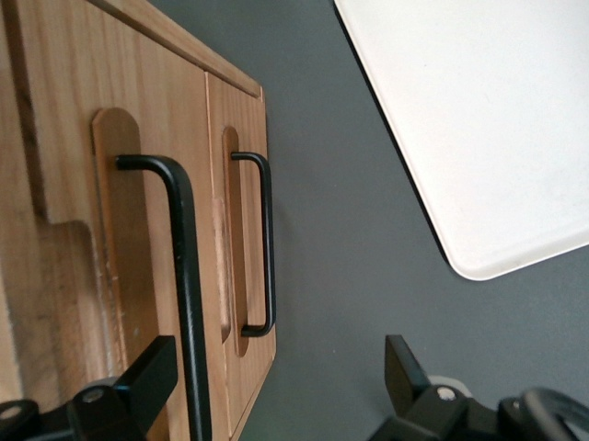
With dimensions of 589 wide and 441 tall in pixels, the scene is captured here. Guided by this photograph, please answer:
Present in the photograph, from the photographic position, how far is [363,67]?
392 millimetres

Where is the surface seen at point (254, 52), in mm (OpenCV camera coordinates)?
(-52, -197, 412)

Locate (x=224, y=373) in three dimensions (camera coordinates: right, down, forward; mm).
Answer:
(-63, 129, 297)

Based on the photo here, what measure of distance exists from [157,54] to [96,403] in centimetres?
17.9

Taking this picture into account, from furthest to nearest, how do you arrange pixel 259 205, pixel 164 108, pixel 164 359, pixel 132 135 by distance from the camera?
pixel 259 205 → pixel 164 108 → pixel 132 135 → pixel 164 359

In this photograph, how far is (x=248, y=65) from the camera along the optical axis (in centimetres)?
41.7

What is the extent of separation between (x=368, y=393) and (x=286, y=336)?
0.130 m

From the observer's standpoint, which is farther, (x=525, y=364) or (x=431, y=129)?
(x=525, y=364)

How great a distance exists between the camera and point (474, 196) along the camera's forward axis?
15.50 inches

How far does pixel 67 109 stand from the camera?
138 mm

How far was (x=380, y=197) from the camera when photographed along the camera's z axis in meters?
0.415

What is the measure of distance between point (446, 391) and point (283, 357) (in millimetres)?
411

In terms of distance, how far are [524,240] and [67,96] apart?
0.432 meters

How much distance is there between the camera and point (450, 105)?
1.253 ft

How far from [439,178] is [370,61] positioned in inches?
5.96

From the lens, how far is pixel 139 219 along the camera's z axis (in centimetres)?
17.8

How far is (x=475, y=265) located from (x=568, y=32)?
0.833 ft

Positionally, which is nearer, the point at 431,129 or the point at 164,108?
the point at 164,108

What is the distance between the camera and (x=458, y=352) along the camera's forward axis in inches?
16.95

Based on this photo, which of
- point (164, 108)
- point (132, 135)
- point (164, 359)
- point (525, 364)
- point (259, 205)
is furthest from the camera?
point (525, 364)

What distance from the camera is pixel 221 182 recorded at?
0.955 feet

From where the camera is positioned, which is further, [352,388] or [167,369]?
[352,388]

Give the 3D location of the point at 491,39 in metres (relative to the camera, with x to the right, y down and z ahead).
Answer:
(0.200, -0.188, 0.364)
